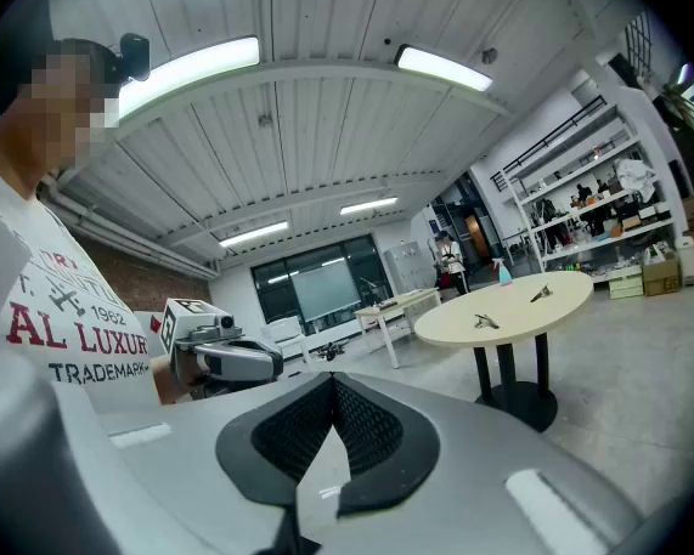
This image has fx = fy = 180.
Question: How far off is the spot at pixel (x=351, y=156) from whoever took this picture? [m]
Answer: 2.414 metres

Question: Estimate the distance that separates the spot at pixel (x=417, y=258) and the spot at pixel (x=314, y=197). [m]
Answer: 3.288 metres

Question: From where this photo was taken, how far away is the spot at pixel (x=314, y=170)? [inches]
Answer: 97.1 inches

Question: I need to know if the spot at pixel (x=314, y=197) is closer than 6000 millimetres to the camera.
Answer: Yes

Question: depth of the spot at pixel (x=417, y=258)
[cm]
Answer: 488.4 centimetres

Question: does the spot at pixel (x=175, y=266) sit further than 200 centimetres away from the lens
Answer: Yes

